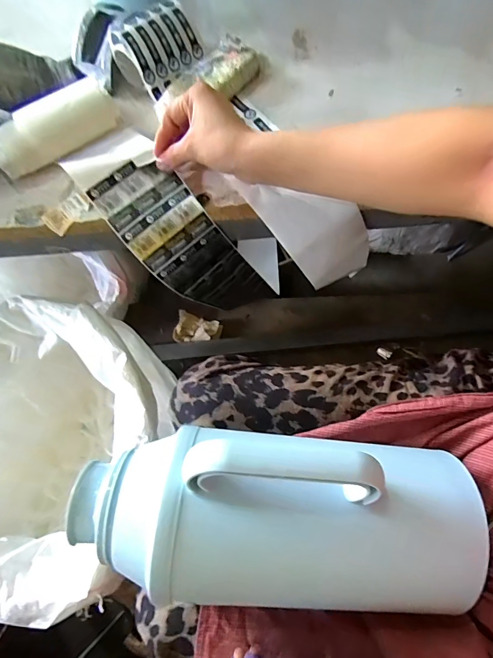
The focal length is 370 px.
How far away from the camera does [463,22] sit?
54.5cm

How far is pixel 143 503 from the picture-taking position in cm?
31.5

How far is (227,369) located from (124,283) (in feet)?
1.631

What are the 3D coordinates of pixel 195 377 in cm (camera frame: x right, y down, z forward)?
(-5.3, 6.0, 42.3)

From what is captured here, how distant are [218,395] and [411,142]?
295mm

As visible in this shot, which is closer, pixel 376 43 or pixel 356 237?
pixel 356 237

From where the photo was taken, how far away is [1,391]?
0.600 metres

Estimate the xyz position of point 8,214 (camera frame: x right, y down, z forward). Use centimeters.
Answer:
(-27.2, -12.5, 50.5)

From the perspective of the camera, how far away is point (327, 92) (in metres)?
0.516

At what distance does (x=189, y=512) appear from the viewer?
0.270 meters

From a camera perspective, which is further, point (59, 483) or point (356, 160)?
point (59, 483)

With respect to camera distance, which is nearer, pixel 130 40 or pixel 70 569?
pixel 70 569

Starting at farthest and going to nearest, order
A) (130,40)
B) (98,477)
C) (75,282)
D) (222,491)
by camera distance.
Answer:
(75,282) → (130,40) → (98,477) → (222,491)

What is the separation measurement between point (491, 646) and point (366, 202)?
46.3cm

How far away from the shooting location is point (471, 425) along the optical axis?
357 mm

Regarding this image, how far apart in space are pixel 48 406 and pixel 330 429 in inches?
18.47

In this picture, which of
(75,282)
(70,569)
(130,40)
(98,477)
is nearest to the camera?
(98,477)

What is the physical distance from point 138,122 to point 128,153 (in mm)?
109

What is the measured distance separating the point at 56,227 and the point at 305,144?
0.310m

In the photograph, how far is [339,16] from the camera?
551 mm

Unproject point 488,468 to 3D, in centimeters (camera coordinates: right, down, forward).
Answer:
(24.9, 14.4, 32.5)

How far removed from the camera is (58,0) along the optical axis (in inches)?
26.96

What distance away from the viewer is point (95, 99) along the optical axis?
51.1cm
